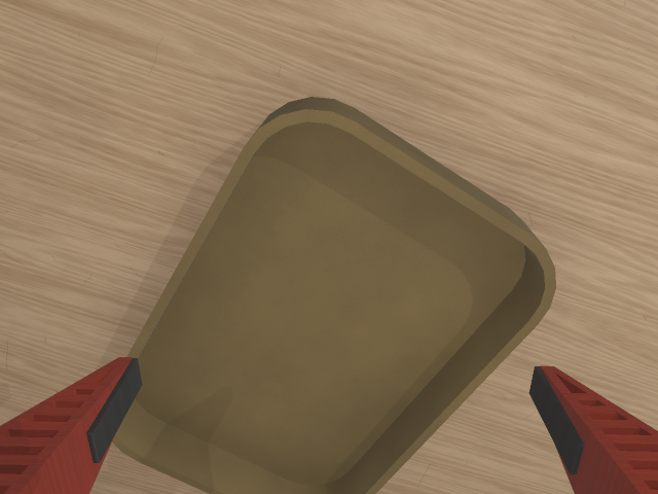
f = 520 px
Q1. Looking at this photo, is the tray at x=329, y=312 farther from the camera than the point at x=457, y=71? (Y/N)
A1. Y

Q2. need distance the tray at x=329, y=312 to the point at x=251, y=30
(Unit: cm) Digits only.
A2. 14.3

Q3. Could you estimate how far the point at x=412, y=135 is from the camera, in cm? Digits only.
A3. 23.8

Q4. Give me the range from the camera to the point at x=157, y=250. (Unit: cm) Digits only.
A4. 26.8

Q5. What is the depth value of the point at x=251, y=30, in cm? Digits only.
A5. 22.2

